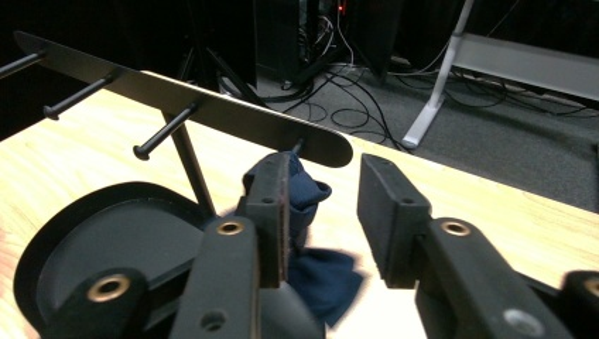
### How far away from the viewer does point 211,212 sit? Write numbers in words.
twenty-eight centimetres

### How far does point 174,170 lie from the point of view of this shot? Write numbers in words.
forty centimetres

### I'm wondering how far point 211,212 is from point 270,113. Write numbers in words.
sixteen centimetres

